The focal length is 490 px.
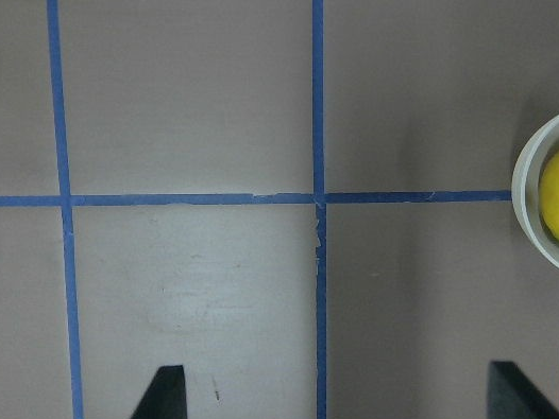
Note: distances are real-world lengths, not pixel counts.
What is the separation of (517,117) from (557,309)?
18.8 cm

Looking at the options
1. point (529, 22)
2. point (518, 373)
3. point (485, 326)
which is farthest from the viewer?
point (485, 326)

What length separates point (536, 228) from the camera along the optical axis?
17.41 inches

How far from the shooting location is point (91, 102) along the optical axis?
17.86 inches

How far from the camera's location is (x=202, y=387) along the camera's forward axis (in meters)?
0.488

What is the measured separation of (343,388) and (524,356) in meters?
0.177

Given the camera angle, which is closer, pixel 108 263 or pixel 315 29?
pixel 315 29

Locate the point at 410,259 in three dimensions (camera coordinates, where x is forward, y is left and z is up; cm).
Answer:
(46.3, -12.4, -4.7)

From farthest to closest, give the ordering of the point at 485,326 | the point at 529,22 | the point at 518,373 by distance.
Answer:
the point at 485,326 > the point at 529,22 > the point at 518,373

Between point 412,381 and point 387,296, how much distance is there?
89mm

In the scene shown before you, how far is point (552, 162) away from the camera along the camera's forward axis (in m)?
0.415

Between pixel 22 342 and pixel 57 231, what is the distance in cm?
11.6

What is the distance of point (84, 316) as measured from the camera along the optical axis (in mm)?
482

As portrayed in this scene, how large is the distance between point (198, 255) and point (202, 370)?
115 millimetres

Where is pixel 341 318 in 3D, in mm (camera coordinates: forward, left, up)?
(473, -60, -105)

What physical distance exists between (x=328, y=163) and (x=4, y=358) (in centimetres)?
36.7

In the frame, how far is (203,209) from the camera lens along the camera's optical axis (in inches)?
18.24

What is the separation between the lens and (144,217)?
466mm

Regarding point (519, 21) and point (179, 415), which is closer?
point (179, 415)

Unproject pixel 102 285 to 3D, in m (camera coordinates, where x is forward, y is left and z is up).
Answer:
(0.477, 0.168, -0.073)

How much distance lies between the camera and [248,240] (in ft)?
1.528

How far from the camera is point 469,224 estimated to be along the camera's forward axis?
45.6 cm

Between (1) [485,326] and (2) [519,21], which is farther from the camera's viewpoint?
(1) [485,326]
